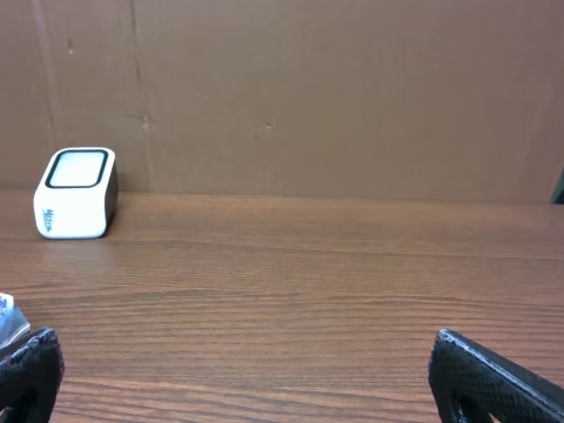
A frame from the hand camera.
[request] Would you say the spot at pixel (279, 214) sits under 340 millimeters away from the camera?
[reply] no
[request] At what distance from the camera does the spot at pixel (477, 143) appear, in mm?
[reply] 629
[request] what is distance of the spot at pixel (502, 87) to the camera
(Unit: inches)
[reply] 23.3
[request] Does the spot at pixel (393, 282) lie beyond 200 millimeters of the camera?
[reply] yes
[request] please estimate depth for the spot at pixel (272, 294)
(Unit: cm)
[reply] 40.7
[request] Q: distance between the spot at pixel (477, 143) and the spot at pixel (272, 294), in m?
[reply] 0.432
